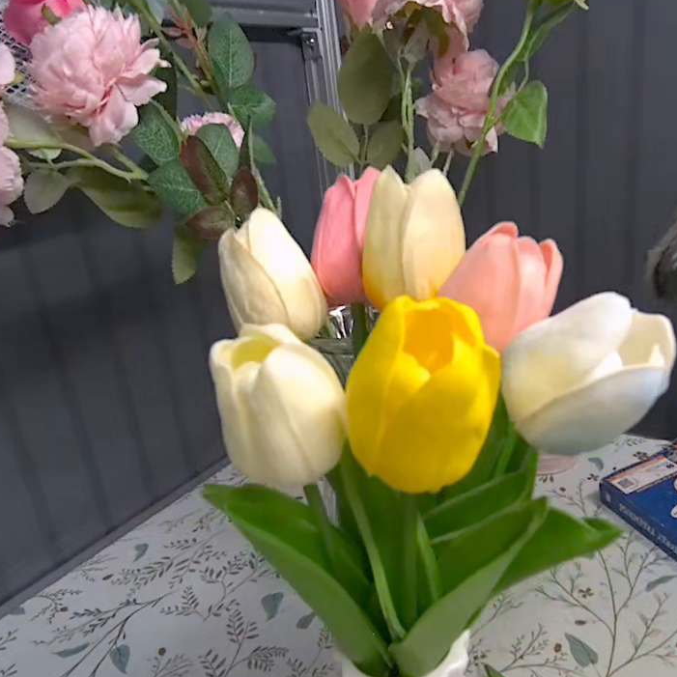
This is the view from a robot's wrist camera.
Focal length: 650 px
which is nearer, the yellow tulip at 429,369 or the pink tulip at 345,200

yellow tulip

Set the gripper width for the yellow tulip at 429,369: how wide is it (inches)? Number only.

1.3

What's the distance between the yellow tulip at 429,369 and the pink tulip at 345,200 (inches)? Number only.

4.6

